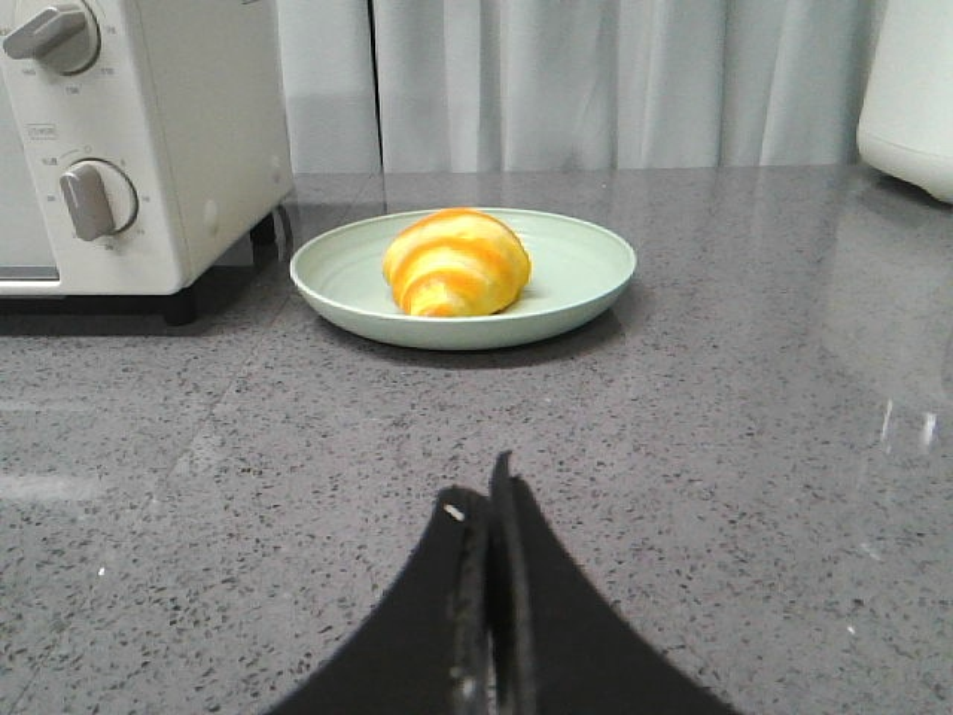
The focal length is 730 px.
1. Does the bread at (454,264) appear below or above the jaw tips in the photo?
above
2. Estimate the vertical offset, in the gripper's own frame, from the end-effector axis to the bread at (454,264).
down by 2.5 cm
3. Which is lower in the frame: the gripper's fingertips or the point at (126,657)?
the point at (126,657)
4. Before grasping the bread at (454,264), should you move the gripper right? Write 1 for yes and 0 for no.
0
